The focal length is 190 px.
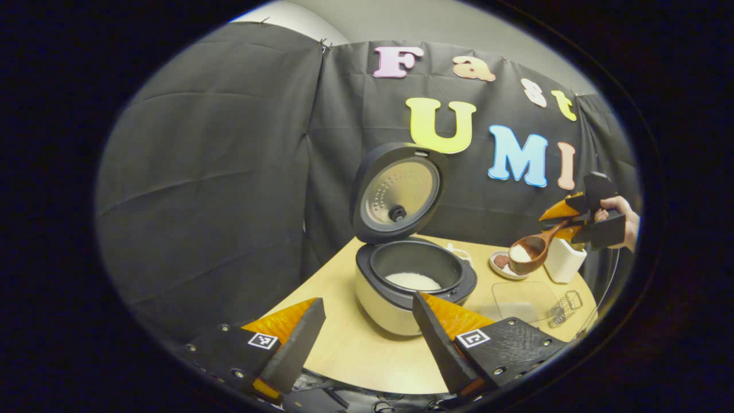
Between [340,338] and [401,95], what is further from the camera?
[401,95]

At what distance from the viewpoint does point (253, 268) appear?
72.5cm

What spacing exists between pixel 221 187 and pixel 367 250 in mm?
631

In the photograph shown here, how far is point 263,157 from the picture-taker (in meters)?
0.702

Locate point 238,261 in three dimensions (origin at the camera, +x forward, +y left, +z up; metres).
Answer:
(0.651, 0.580, -0.257)

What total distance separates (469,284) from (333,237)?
885 millimetres

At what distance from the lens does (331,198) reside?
1.001 meters

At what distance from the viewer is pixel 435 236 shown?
0.927m

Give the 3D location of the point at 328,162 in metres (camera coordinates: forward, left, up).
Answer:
(0.953, 0.210, 0.308)

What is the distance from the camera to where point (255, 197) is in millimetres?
708

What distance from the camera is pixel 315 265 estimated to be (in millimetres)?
1158

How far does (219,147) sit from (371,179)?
2.122ft

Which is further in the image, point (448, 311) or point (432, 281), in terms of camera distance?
point (432, 281)

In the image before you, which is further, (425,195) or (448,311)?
(425,195)

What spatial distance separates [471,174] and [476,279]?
660 mm

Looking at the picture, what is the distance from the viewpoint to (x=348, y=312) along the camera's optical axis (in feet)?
1.336

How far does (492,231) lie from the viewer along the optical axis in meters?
0.817
